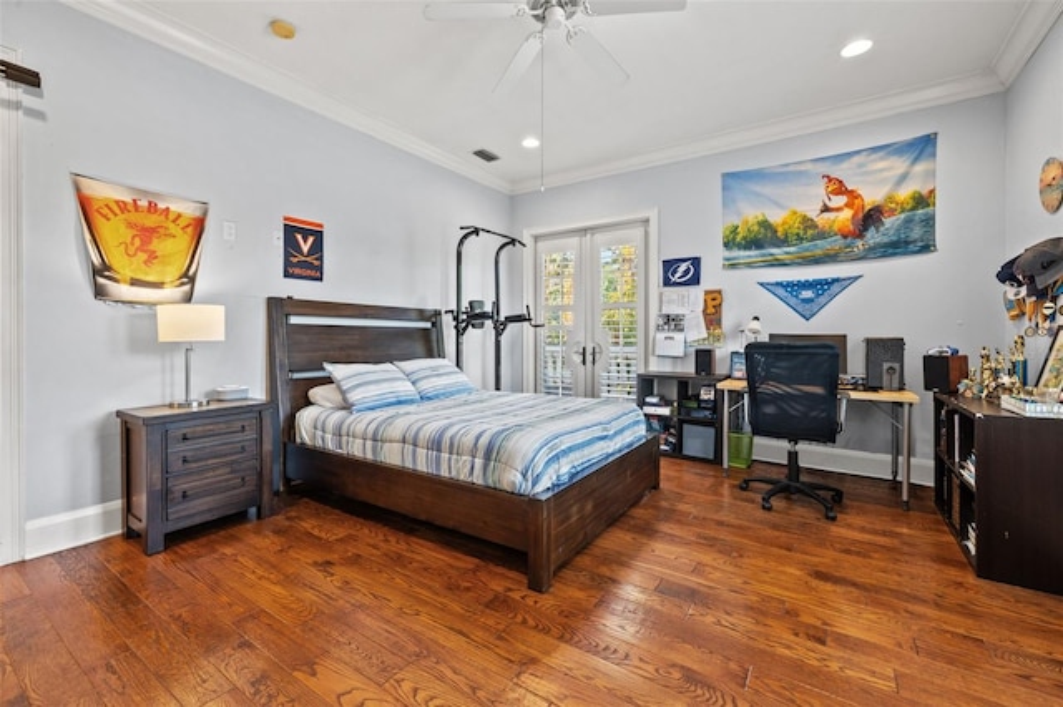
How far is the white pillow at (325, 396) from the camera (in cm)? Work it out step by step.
Edge pixels: (307, 393), (348, 407)
Physical size ≈ 32.3 cm
Size in pixels = √((348 − 307)² + (407 − 393)²) = 43 px
Focal length ≈ 460 px
Depth = focal length × physical size ÷ size in pixels = 460 × 32.3 ÷ 43 = 345.5 cm
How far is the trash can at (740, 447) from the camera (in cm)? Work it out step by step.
Edge pixels: (740, 431), (739, 468)
Physical size ≈ 32.5 cm
Size in pixels = √((740 − 739)² + (468 − 431)²) = 37 px
Depth = focal length × physical size ÷ size in pixels = 460 × 32.5 ÷ 37 = 404.1 cm
